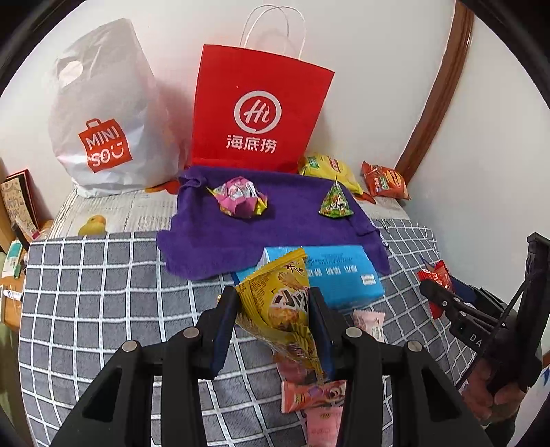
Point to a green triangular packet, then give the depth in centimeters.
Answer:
(335, 203), 39.8 centimeters

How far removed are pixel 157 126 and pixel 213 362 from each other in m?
0.357

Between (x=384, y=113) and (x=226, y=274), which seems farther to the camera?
(x=384, y=113)

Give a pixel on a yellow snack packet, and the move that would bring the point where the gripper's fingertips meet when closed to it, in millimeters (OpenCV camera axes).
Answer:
[280, 303], offset (5, -4, -33)

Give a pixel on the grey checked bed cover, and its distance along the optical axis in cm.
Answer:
[103, 292], 20.3 cm

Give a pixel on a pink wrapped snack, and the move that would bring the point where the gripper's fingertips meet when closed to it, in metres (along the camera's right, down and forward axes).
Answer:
[239,196], offset (-0.044, -0.093, 0.154)

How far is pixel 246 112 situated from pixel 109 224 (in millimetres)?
304

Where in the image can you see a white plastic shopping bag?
[103, 113]

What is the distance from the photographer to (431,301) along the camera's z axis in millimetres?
159

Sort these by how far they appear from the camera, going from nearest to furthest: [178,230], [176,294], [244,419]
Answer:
[244,419]
[176,294]
[178,230]

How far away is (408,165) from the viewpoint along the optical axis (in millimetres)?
617

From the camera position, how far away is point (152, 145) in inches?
11.37

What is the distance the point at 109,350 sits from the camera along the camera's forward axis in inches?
6.39

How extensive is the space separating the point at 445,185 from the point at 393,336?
553 mm

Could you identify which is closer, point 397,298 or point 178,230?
point 178,230

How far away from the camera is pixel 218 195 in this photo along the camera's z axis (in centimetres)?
31.4

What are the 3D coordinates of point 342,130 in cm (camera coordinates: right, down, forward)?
(19.8, -30.6, 51.4)

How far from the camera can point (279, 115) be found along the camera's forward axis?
1.098 ft

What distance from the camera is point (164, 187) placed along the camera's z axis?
363 millimetres

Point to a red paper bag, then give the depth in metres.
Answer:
(258, 113), 0.328 metres

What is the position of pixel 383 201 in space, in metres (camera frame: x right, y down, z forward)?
(0.333, -0.112, 0.561)

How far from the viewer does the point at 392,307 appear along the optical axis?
30.3 centimetres

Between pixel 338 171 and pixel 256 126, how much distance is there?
254 millimetres
